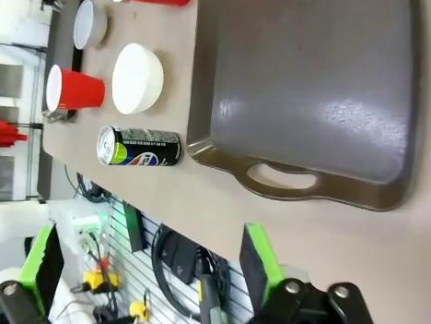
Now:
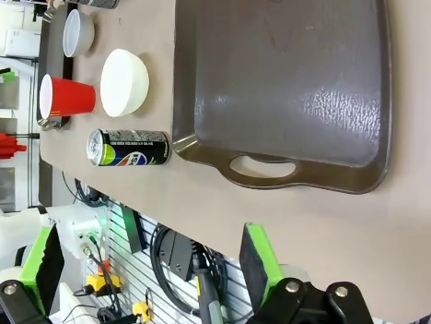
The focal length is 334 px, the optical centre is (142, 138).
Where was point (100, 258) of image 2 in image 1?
[99, 255]
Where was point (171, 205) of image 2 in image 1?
[180, 208]
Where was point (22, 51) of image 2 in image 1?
[27, 39]
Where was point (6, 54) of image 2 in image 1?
[11, 41]
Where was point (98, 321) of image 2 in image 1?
[93, 319]
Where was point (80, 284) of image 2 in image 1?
[77, 281]
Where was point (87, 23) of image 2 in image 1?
[99, 15]
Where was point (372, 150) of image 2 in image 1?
[396, 168]
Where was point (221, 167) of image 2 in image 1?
[238, 174]
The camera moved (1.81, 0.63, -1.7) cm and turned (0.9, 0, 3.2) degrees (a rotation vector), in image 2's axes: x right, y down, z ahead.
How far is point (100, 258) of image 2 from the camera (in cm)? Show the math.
Same point in image 1: (99, 255)
Lens distortion: too large to triangulate
Depth ≈ 97.5 cm
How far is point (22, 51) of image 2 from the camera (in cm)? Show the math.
Same point in image 1: (27, 39)
Lens distortion: too large to triangulate
Depth ≈ 376.5 cm
